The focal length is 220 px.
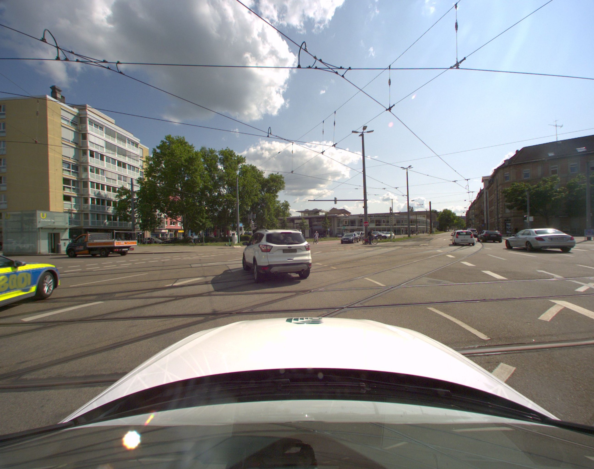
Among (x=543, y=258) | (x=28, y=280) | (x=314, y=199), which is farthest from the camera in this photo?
(x=314, y=199)

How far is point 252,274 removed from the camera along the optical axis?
8.38m

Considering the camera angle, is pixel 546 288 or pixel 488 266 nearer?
pixel 546 288

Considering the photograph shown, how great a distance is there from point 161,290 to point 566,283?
10795mm

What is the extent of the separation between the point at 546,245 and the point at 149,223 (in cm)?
4347

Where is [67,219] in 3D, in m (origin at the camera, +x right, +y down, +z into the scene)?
(-25.40, -1.52, 24.16)

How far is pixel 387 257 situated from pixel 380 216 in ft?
219

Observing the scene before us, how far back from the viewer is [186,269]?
10.2 meters

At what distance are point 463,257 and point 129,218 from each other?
47.2 metres

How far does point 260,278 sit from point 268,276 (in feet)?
1.15

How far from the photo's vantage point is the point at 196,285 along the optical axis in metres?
6.72

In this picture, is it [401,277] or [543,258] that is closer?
[401,277]

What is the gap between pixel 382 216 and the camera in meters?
75.8

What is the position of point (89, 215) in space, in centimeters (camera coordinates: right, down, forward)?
(-3615, -296, 3793)

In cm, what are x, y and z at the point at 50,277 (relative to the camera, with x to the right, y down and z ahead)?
(-661, 115, 587)

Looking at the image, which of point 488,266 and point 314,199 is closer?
point 488,266

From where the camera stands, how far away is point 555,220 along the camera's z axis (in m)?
45.5

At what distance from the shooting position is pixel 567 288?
5.43 metres

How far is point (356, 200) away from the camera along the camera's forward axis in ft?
90.0

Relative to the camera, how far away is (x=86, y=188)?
37837 mm

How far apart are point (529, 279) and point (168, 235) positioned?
6906 centimetres

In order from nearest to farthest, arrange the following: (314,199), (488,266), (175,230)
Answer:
(488,266)
(314,199)
(175,230)

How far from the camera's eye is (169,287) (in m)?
6.59
